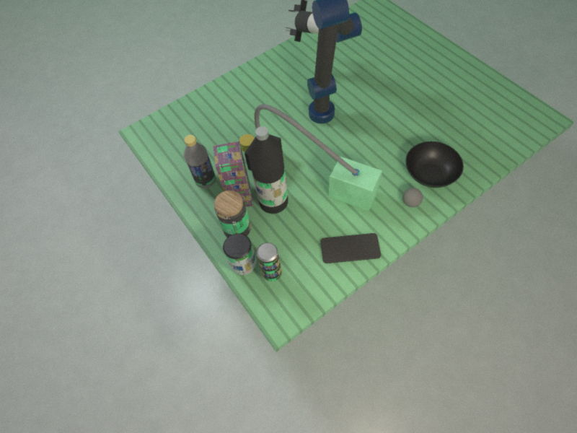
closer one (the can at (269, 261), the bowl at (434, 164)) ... can
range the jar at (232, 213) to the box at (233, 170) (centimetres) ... 11
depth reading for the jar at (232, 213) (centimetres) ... 113
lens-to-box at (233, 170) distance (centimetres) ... 114
